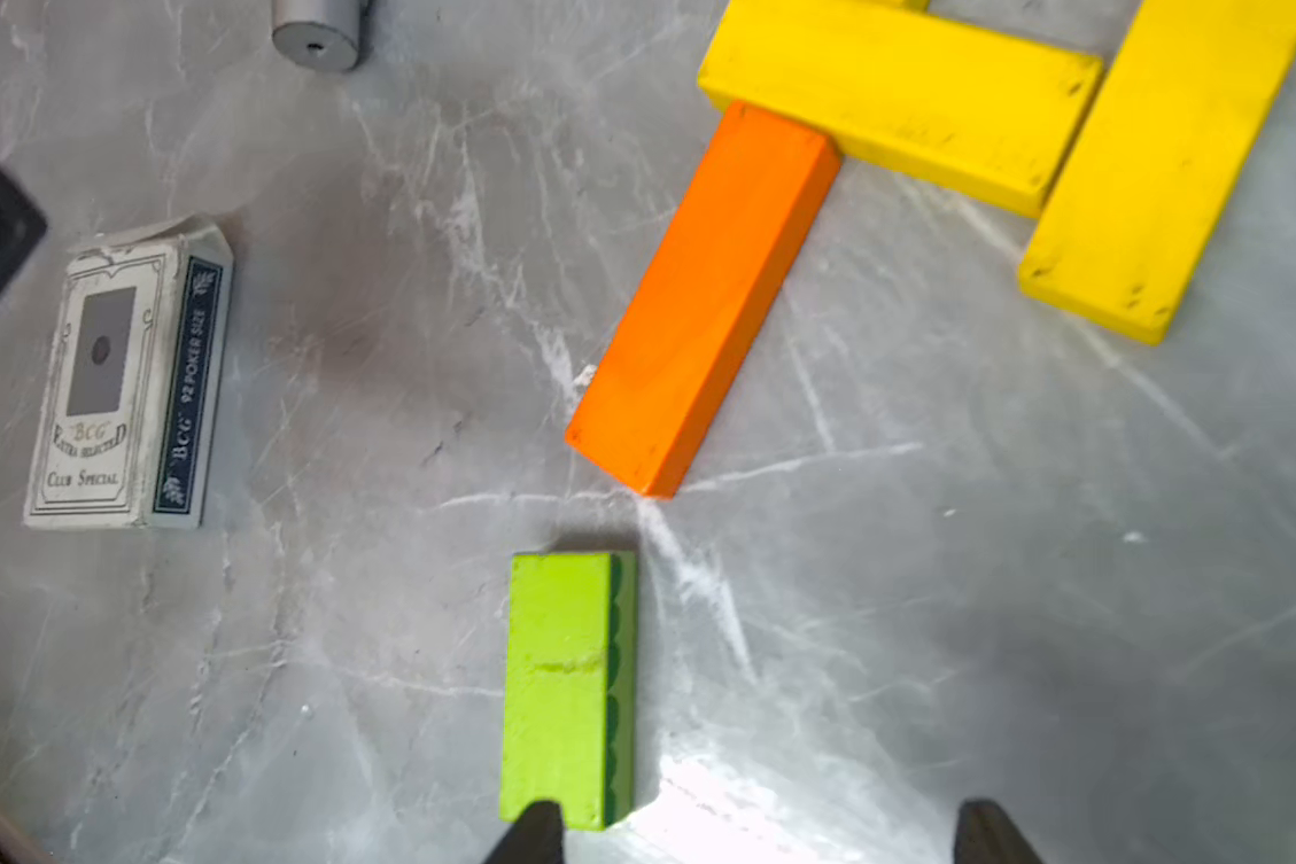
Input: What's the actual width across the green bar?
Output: 3.2 cm
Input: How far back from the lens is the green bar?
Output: 18.3 cm
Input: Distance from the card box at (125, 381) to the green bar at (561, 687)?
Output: 19.3 cm
